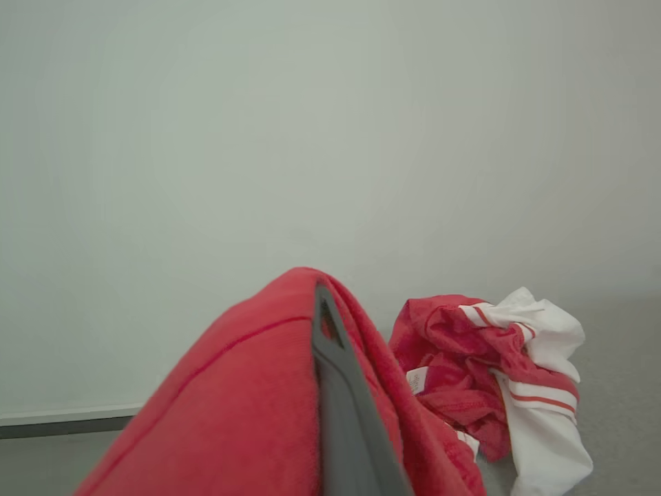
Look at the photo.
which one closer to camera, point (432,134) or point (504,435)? point (504,435)
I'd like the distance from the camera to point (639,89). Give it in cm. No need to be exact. 67 centimetres
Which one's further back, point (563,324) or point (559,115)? point (559,115)
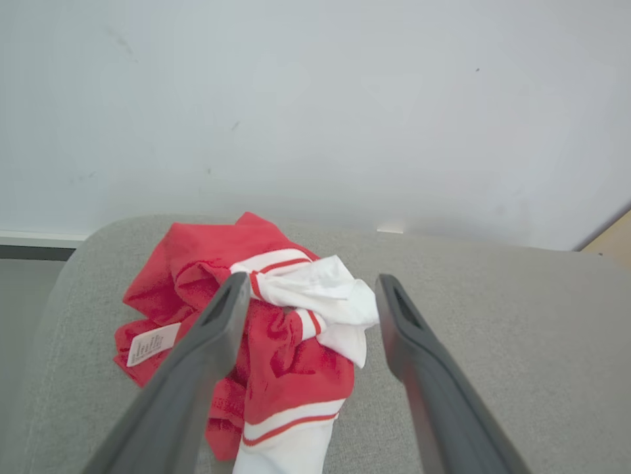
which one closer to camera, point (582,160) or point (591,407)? point (591,407)
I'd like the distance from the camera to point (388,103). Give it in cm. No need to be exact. 47 centimetres
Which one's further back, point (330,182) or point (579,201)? point (579,201)
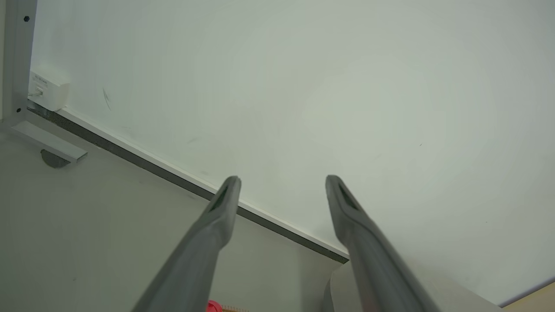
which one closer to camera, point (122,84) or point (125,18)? point (125,18)
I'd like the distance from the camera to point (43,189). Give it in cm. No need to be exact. 49 centimetres
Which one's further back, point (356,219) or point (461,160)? point (461,160)
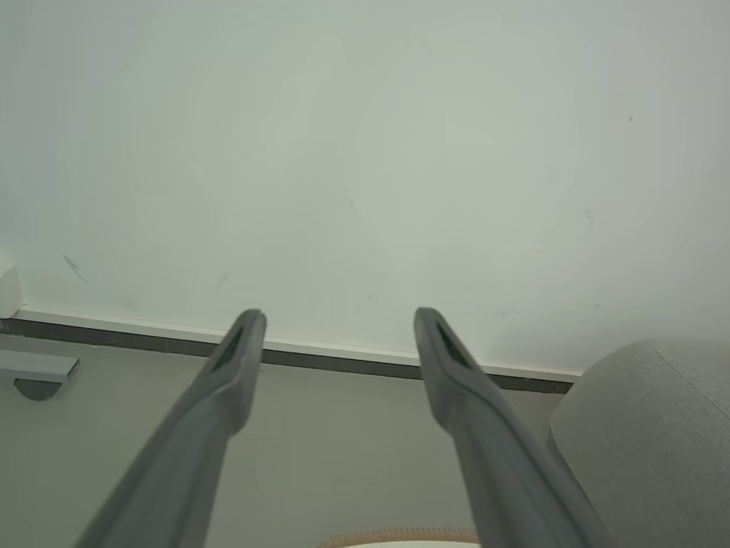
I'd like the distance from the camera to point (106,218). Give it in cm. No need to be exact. 58 centimetres
